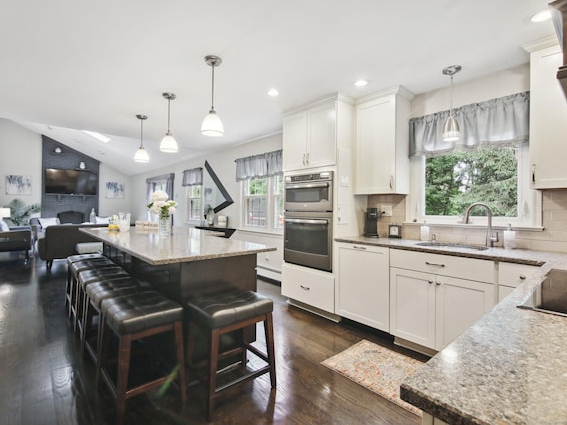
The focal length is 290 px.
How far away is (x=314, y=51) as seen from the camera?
7.31 feet

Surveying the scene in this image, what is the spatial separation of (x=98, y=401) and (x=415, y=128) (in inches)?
133

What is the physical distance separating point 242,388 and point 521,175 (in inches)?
106

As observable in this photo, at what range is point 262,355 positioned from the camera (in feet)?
6.51

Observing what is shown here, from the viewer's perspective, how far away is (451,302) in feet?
7.23

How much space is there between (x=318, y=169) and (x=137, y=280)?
2.02m

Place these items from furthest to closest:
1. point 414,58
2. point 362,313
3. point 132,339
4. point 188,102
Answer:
point 188,102 > point 362,313 > point 414,58 > point 132,339

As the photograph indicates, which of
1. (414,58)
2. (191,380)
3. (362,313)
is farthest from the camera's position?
(362,313)

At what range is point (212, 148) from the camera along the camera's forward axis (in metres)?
5.87

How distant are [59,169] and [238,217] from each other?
7616 mm

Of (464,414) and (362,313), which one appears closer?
(464,414)

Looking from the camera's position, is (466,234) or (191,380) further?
(466,234)

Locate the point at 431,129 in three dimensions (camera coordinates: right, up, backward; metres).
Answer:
(1.44, 0.81, -2.87)

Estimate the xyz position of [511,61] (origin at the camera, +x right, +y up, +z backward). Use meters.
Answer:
(1.80, 1.19, -2.34)

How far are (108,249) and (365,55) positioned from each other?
3226 mm

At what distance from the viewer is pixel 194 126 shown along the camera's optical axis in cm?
428

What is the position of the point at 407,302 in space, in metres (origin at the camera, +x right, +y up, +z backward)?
(1.03, -0.75, -2.45)

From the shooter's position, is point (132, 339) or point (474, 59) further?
point (474, 59)

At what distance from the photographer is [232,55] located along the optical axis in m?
2.29

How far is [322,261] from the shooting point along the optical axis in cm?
309

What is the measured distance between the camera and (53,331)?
270cm

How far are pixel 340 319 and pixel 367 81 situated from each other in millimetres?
2338

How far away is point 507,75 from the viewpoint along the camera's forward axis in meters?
2.47
